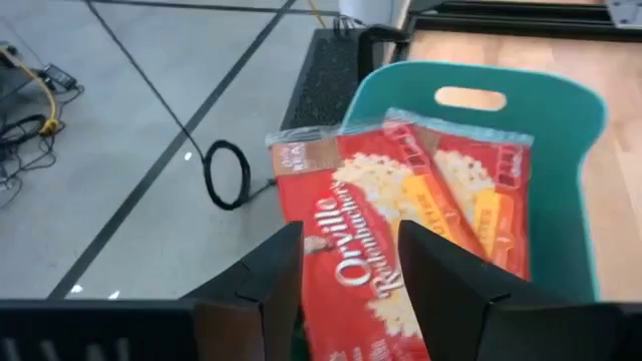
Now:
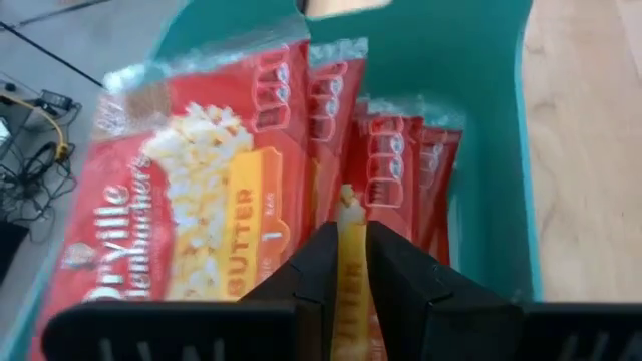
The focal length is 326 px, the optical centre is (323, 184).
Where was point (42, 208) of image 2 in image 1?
[8, 176]
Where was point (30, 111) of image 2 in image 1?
[30, 79]
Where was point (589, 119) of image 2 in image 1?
[596, 215]
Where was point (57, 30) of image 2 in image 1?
[82, 15]
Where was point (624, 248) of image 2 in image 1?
[616, 297]
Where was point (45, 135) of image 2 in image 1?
[36, 106]
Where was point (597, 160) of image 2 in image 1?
[601, 241]
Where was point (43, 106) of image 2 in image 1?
[45, 79]
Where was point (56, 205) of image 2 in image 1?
[25, 177]
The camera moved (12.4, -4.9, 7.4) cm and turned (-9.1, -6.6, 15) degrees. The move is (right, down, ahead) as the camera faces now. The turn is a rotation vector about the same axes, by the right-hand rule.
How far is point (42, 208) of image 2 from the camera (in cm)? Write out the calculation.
In image 1: (8, 176)
Lens distortion: small
Corrected for the turn = (8, 176) rotated by (9.1, 6.6, -15) degrees = (75, 197)
Disparity in x = 75 − 42 = 33 px
Pixels from centre = 75 − 323 = -248 px
Depth = (focal length × move right − pixels from centre × move ahead) / disparity = (326 × 12.4 − (-248) × 7.4) / 33 = (4042.4 − (-1835.2)) / 33 = 5877.6 / 33 = 178.1 cm
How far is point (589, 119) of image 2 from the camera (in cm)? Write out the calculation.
In image 1: (596, 215)
Lens distortion: small
Corrected for the turn = (596, 215) rotated by (9.1, 6.6, -15) degrees = (663, 78)
Disparity in x = 663 − 589 = 74 px
Pixels from centre = 663 − 323 = 340 px
Depth = (focal length × move right − pixels from centre × move ahead) / disparity = (326 × 12.4 − 340 × 7.4) / 74 = (4042.4 − 2516) / 74 = 1526.4 / 74 = 20.6 cm
